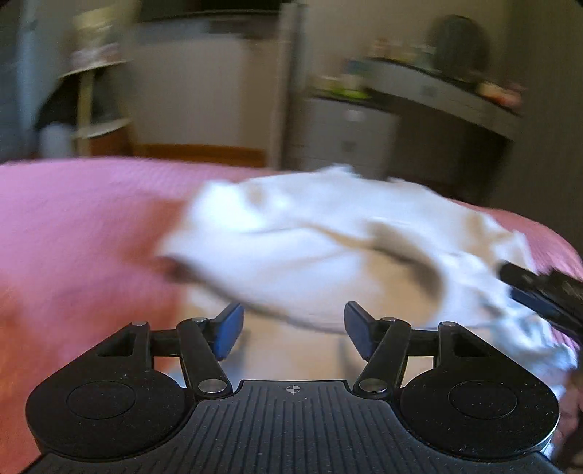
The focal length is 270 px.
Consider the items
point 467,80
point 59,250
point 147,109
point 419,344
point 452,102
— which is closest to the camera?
point 419,344

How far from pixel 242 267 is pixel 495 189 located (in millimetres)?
1635

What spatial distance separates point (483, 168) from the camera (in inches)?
53.11

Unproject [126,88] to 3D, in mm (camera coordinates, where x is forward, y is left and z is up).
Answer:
(1364, 1092, 1010)

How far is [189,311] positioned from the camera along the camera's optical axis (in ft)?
0.590

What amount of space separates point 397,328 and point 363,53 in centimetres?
156.5

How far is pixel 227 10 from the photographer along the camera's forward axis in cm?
107.6

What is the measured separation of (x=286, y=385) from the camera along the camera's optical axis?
0.062 metres

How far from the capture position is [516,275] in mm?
195

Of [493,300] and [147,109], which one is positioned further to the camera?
[147,109]

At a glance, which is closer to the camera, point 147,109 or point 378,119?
point 378,119

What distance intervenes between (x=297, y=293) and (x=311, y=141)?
110.3 cm

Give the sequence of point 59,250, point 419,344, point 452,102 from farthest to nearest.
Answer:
point 452,102, point 59,250, point 419,344

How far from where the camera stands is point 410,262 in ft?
0.780

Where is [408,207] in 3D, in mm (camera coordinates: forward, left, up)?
(340, -158, 43)

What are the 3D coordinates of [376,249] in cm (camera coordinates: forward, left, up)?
(25.1, -8.2, -0.9)

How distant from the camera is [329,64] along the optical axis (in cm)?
125.7

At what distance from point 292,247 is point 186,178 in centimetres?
20.7

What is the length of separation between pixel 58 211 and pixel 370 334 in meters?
0.376

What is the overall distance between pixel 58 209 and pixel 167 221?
0.176 meters

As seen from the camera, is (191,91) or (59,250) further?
(191,91)

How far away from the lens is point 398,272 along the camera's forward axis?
226 mm

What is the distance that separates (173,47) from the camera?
4.075 feet
